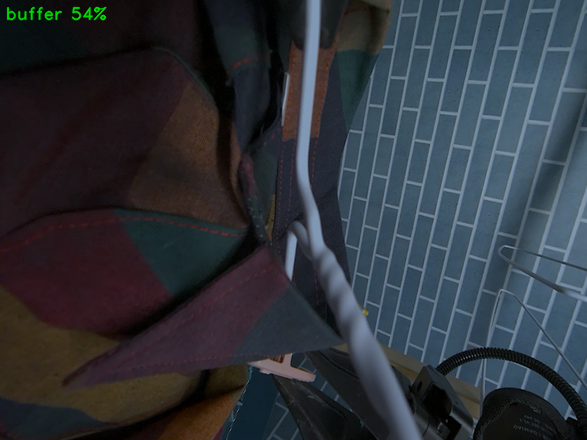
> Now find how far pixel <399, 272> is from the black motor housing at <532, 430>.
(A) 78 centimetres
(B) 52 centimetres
B
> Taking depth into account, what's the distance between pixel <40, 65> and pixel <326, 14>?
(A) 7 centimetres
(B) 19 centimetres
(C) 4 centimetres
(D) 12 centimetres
A
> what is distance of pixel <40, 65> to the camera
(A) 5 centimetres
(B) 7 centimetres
B
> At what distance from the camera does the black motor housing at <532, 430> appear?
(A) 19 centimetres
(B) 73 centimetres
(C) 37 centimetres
A
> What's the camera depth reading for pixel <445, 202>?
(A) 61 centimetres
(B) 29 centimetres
A
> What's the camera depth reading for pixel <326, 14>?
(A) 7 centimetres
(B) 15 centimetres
A
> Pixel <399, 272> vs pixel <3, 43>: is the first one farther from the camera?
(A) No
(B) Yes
B
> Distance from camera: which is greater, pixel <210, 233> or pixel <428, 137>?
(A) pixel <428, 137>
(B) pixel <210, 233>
A
